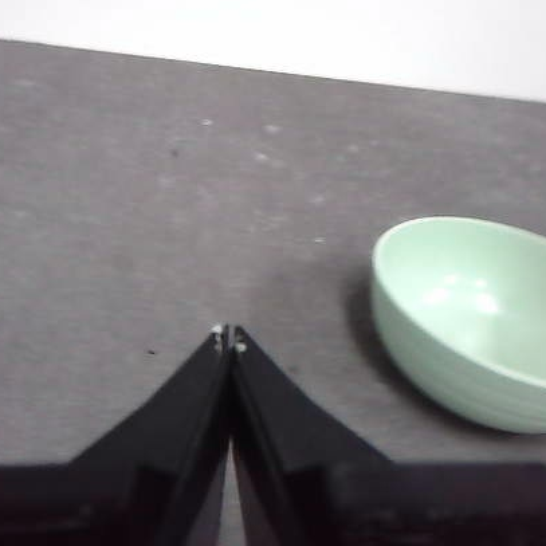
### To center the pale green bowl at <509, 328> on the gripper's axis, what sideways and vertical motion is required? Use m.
It's 0.16 m to the right and 0.11 m down.

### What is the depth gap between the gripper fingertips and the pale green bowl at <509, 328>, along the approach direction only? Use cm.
About 20 cm along the axis.

